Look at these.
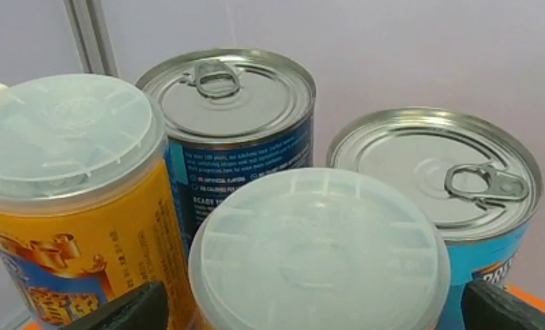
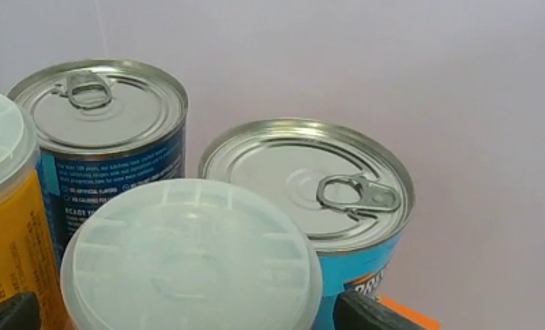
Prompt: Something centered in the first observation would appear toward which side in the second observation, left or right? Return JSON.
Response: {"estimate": "left"}

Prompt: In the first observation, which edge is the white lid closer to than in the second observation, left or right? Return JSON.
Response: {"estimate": "right"}

